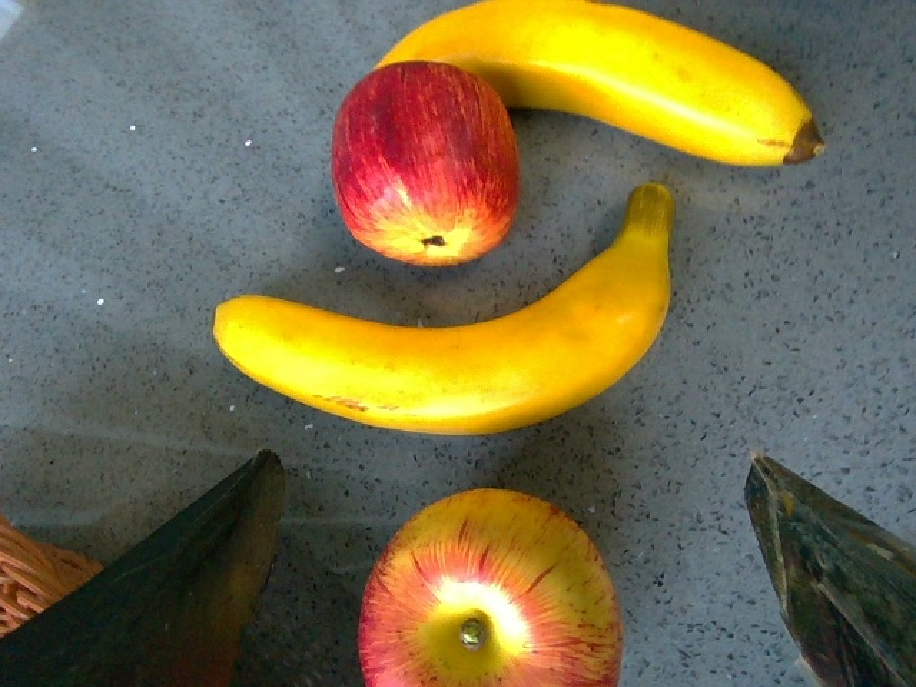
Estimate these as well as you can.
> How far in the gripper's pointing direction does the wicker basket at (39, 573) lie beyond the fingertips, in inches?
1.5 inches
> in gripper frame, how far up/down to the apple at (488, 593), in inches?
2.1 inches down
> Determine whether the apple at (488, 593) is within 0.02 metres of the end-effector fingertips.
no
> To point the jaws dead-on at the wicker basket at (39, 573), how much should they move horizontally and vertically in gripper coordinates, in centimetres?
13.7 centimetres to the left, then 7.6 centimetres down
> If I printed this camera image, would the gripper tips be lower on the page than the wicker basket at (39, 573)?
no
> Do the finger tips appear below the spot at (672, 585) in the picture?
no
